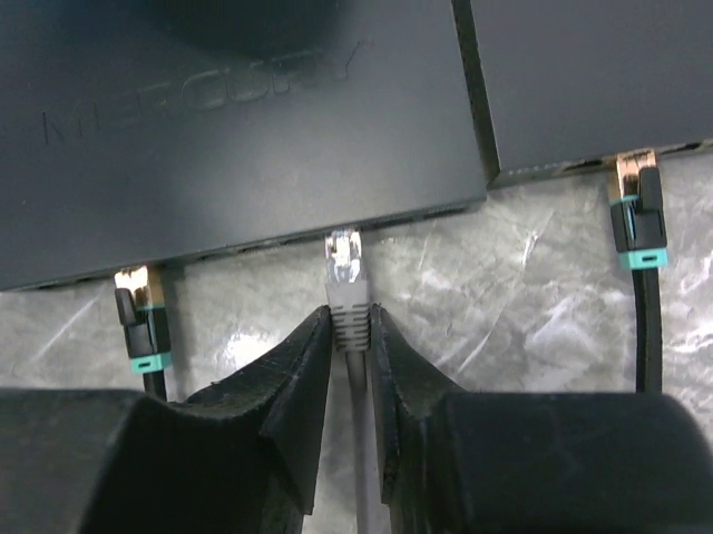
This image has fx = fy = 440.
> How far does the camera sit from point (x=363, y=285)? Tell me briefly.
Depth: 14.0 cm.
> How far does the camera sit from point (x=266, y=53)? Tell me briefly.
Depth: 13.5 cm.
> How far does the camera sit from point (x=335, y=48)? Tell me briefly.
Depth: 13.3 cm.
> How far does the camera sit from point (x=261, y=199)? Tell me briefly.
Depth: 13.3 cm.
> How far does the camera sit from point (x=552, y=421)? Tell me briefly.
Depth: 3.3 cm.
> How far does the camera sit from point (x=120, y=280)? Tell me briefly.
Depth: 14.4 cm.
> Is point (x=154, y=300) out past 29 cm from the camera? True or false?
False.
